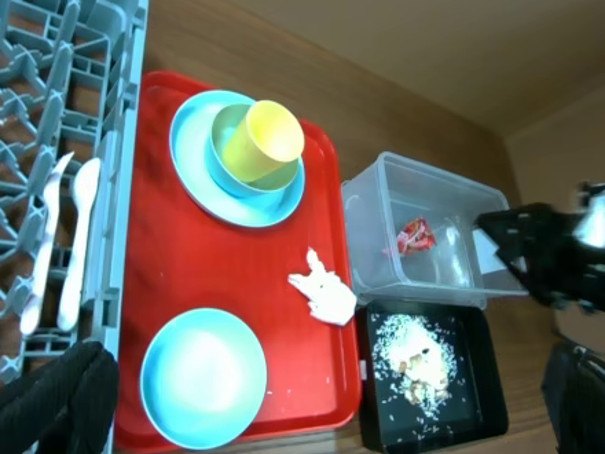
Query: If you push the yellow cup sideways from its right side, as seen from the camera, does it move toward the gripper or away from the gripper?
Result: Away from the gripper
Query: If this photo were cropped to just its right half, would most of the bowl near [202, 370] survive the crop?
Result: No
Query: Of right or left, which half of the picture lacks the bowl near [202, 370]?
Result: Right
